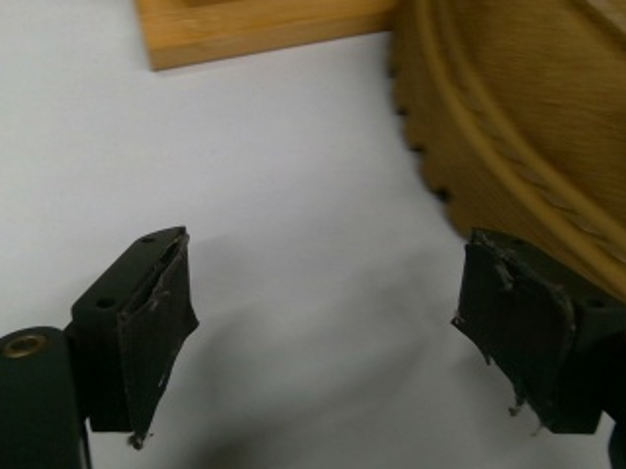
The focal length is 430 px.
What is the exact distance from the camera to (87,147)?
14.0 centimetres

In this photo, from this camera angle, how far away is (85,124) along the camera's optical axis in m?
0.144

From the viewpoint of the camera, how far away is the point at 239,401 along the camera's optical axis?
0.351 feet

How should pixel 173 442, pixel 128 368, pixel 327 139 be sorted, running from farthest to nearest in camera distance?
pixel 327 139 → pixel 173 442 → pixel 128 368

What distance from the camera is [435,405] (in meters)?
0.112

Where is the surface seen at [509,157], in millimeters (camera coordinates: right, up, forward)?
(52, 20, 115)

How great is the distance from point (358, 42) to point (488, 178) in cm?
9.6

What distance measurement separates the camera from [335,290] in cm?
12.5

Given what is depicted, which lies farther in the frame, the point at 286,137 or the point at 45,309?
the point at 286,137

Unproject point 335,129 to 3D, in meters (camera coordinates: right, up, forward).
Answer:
(0.008, 0.038, 0.156)

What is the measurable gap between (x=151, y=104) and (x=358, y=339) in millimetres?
110

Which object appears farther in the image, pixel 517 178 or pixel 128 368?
pixel 517 178

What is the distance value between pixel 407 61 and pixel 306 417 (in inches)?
4.81

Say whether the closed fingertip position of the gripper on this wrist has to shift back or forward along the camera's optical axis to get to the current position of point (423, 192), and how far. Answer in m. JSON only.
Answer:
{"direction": "forward", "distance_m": 0.033}

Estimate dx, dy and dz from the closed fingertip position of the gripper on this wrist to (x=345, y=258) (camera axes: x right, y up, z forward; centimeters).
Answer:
(0.6, 0.0, 1.7)

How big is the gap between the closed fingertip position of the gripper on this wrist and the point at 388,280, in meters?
0.025

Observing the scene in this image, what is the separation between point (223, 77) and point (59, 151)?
65 millimetres

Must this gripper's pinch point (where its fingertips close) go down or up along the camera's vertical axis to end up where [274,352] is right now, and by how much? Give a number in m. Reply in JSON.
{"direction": "down", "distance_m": 0.024}

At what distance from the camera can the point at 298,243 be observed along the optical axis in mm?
131

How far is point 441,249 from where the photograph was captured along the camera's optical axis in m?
0.136

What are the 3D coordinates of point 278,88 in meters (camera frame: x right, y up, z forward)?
(-0.013, 0.056, 0.163)

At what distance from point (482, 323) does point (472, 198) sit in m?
0.051

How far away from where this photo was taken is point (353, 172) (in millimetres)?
147

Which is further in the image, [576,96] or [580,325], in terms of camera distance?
[576,96]

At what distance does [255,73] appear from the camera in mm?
166

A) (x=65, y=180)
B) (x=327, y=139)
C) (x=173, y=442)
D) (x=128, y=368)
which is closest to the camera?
(x=128, y=368)

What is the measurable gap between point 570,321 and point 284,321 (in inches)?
2.80
